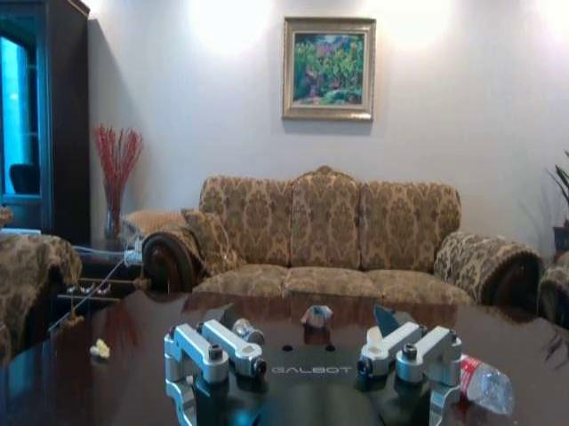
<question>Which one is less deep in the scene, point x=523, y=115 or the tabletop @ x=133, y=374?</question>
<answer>the tabletop @ x=133, y=374</answer>
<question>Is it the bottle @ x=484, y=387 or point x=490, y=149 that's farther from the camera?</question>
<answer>point x=490, y=149</answer>
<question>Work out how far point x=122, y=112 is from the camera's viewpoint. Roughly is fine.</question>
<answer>2.6m</answer>
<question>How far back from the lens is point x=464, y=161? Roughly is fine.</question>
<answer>2.4m</answer>
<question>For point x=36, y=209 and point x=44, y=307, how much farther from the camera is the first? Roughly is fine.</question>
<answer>1.1m</answer>
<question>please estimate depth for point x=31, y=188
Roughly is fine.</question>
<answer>2.3m</answer>
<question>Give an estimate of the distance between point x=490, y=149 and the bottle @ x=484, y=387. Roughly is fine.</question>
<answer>2.3m</answer>
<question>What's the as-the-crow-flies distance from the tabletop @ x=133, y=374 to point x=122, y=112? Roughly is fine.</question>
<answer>2.5m</answer>
